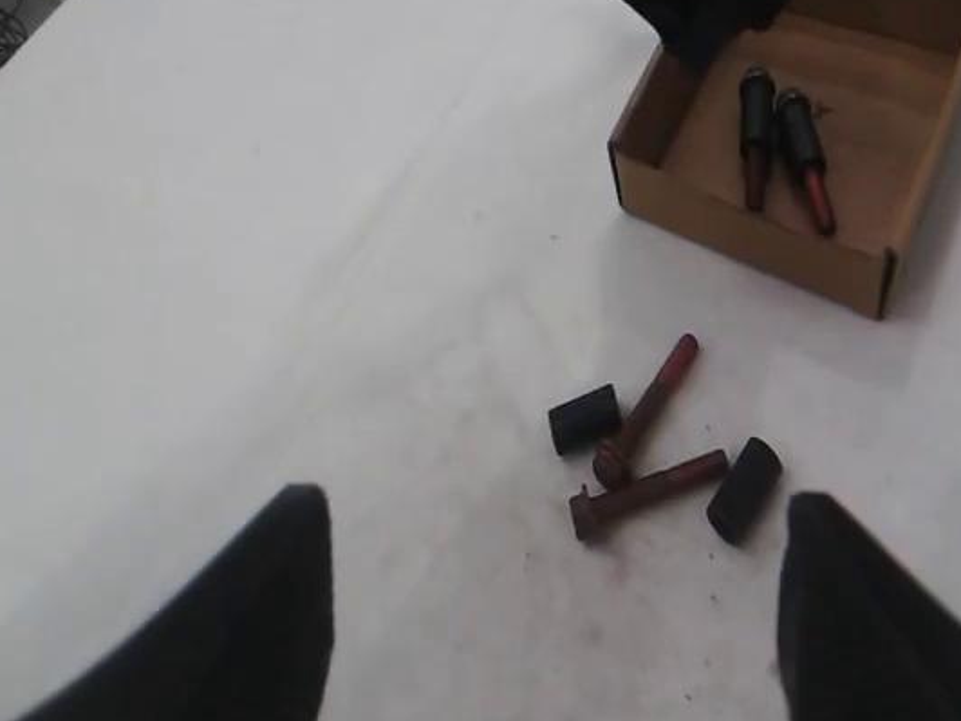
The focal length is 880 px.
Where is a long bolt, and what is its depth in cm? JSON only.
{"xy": [613, 452], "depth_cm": 35.7}
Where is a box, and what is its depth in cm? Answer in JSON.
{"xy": [878, 31], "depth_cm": 46.4}
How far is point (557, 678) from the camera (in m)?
0.32
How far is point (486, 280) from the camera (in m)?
0.43
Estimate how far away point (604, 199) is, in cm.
44.4
